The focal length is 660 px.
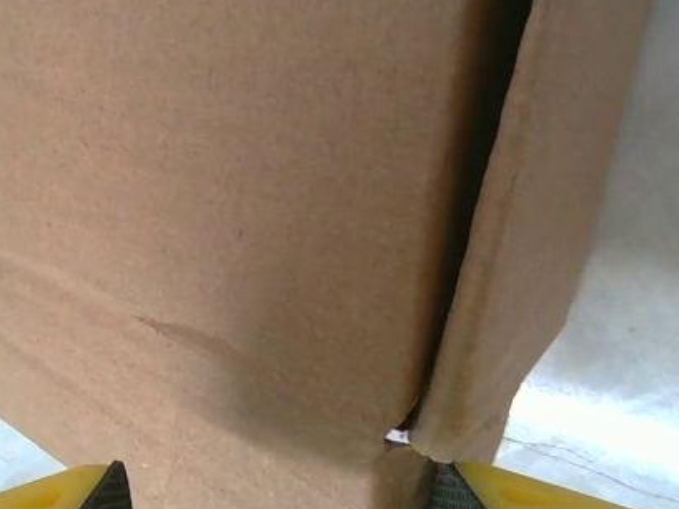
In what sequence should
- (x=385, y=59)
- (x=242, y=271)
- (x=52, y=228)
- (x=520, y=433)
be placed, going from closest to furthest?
(x=385, y=59) → (x=242, y=271) → (x=52, y=228) → (x=520, y=433)

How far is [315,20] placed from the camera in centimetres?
6.9

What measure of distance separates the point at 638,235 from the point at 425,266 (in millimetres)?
57

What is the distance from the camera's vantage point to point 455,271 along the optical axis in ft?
0.245

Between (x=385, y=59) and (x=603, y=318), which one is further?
(x=603, y=318)

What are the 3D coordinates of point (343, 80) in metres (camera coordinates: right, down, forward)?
(0.000, -0.018, 0.070)

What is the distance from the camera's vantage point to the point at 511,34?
2.60 inches

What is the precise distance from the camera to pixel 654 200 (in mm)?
109

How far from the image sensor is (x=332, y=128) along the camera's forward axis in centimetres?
7.2

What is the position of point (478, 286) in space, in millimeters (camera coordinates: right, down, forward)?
(15, 4, 75)

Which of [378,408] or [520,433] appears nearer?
[378,408]

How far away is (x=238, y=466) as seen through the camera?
10.2 cm

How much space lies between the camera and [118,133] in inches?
3.65

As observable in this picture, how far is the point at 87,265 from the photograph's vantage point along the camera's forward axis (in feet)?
0.356

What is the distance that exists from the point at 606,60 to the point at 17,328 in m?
0.119

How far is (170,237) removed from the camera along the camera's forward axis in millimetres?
93

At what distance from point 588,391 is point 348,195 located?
2.98 inches

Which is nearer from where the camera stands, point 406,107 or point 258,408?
point 406,107

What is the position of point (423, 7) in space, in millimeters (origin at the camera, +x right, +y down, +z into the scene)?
(8, -23, 63)

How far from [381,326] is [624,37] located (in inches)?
2.12

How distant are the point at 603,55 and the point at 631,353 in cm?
5.6

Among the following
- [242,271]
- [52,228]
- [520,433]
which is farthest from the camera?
[520,433]
